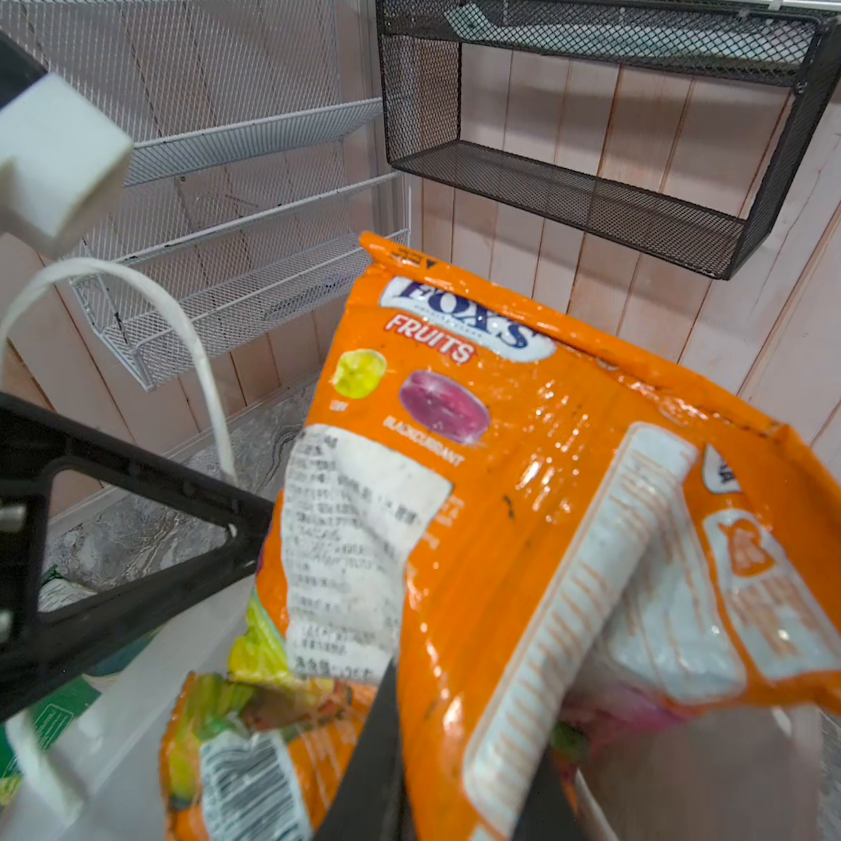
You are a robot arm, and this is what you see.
To get my fingers lined up with the orange packet @ (552, 523), which way and how far do I move sideways?
19 millimeters right
Distance and direction, both horizontal and vertical, from the gripper's aim to the purple fruit-printed packet @ (439, 402)?
[A] 0 millimeters left; 44 millimeters up
[B] 0 millimeters left; 44 millimeters down
A
How far ahead of the fingertips is the purple fruit-printed packet @ (439, 402), measured along the gripper's pointing direction?
[A] 27 millimeters
[B] 67 millimeters
[C] 42 millimeters
A
Find the gripper-frame vertical offset from the pointing axis to the orange packet @ (552, 523).
[A] 35 millimeters down
[B] 35 millimeters up
B
